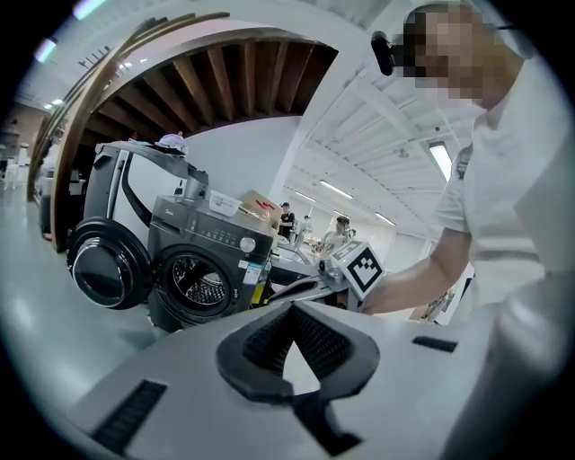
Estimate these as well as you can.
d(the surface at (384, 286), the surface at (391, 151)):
2.55 m
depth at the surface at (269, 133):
1.77 m
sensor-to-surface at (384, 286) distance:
0.21 m
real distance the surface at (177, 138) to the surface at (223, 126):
1.29 m
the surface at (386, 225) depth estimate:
4.94 m
